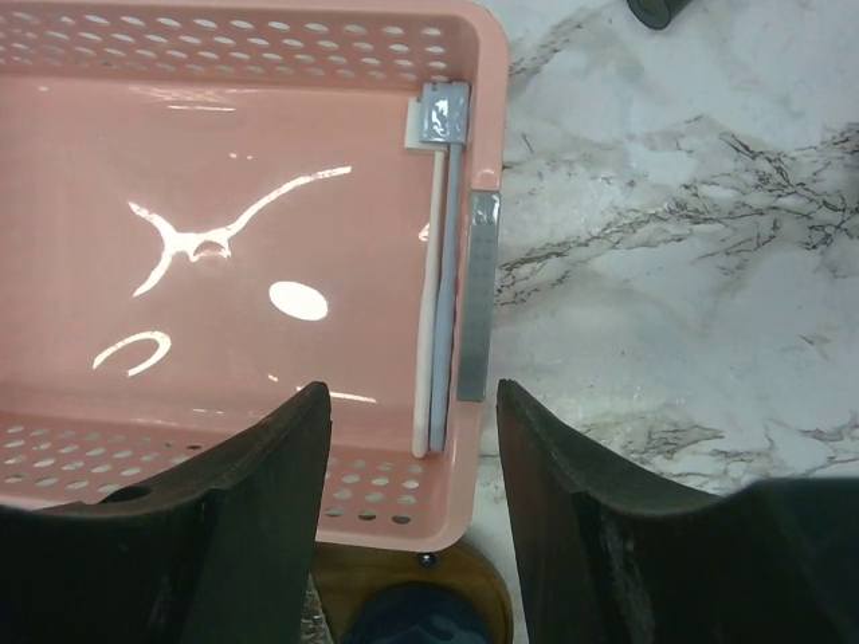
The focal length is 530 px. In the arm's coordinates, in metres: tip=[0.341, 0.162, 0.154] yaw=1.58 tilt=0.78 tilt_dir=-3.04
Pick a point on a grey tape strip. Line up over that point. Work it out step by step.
Grey tape strip: at (473, 295)
Where the gripper would land: (445, 343)
Offset right in the image: about 0.015 m
Offset up in the image: about 0.026 m
Image right, in the arm's axes = (cos(yaw), sin(yaw)) = (cos(1.58), sin(1.58)) = (-0.009, 1.000)
Image up, in the arm's axes = (-sin(yaw), cos(yaw)) = (-1.000, -0.009)
Move = offset right * image right + offset up * image up = 0.015 * (-0.009, 1.000) + 0.026 * (-1.000, -0.009) = (-0.026, 0.015) m
Target = tip + move = (0.341, 0.162) + (-0.026, 0.015) = (0.315, 0.177) m
Length of the move = sqrt((-0.026)^2 + 0.015^2) = 0.030 m
Lined up before moving (within 0.02 m)? 0.030 >= 0.02, so no
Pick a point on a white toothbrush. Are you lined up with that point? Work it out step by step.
White toothbrush: at (427, 310)
Where the gripper would land: (445, 343)
Offset right in the image: about -0.010 m
Offset up in the image: about 0.016 m
Image right, in the arm's axes = (cos(yaw), sin(yaw)) = (cos(1.58), sin(1.58)) = (-0.009, 1.000)
Image up, in the arm's axes = (-sin(yaw), cos(yaw)) = (-1.000, -0.009)
Move = offset right * image right + offset up * image up = -0.010 * (-0.009, 1.000) + 0.016 * (-1.000, -0.009) = (-0.016, -0.010) m
Target = tip + move = (0.341, 0.162) + (-0.016, -0.010) = (0.325, 0.152) m
Length of the move = sqrt((-0.016)^2 + (-0.010)^2) = 0.019 m
Lined up (within 0.02 m)? 0.019 < 0.02, so yes
